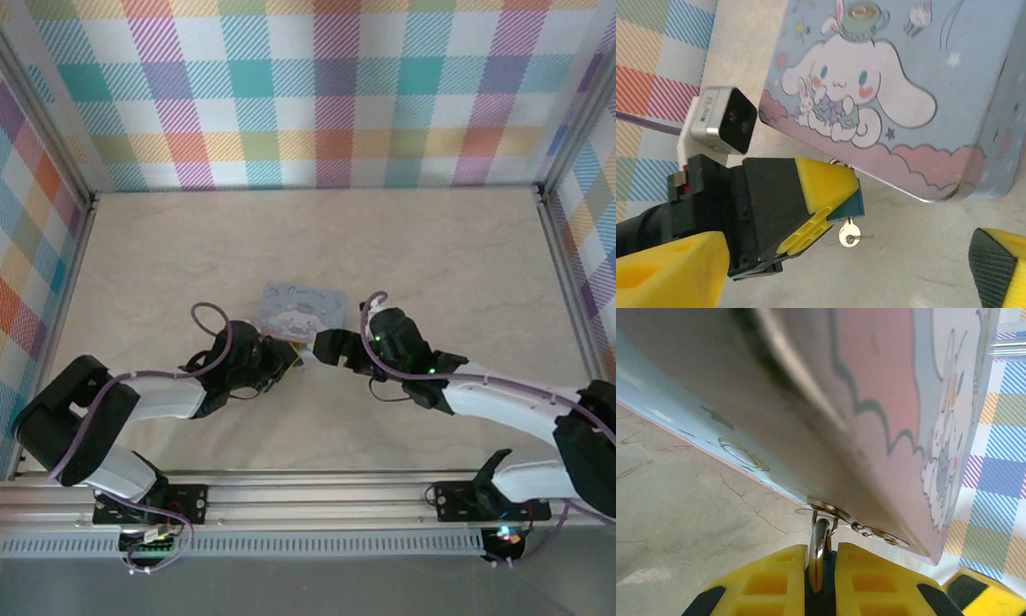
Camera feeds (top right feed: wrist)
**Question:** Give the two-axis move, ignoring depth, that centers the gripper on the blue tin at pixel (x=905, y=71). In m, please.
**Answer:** 0.03 m right; 0.04 m up

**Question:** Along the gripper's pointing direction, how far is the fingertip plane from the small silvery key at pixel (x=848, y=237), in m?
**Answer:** 0.06 m

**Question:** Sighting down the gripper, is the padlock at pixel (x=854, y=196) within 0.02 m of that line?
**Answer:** nope

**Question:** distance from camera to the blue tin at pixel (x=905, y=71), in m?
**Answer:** 0.13 m

